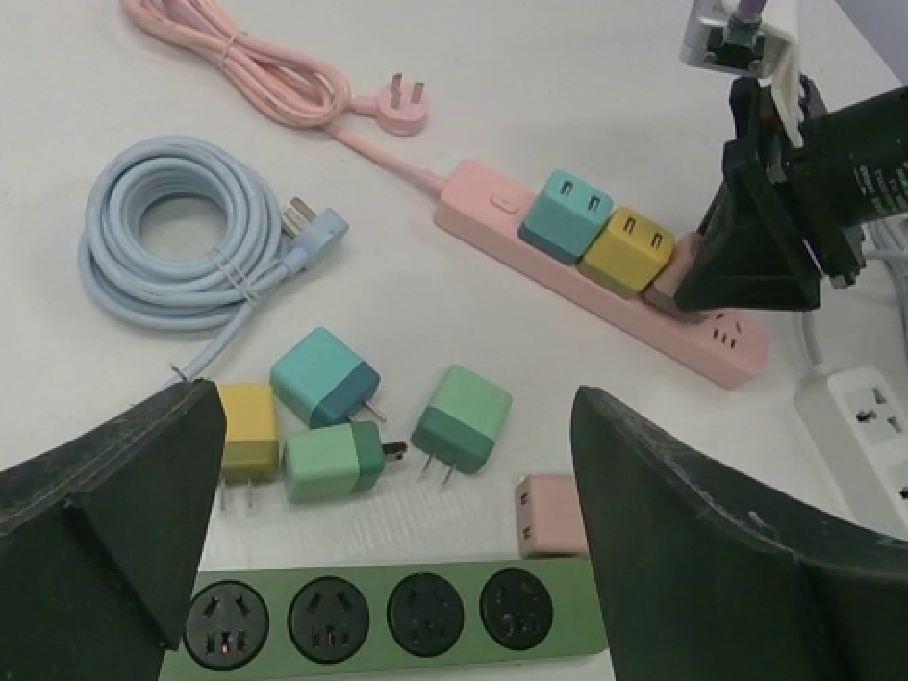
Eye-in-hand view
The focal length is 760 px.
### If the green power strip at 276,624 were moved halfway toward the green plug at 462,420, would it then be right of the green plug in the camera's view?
no

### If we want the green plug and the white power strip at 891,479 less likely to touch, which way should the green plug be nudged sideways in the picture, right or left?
left

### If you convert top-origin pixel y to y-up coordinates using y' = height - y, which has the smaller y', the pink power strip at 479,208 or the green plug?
the green plug

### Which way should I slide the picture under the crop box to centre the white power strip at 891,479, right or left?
left

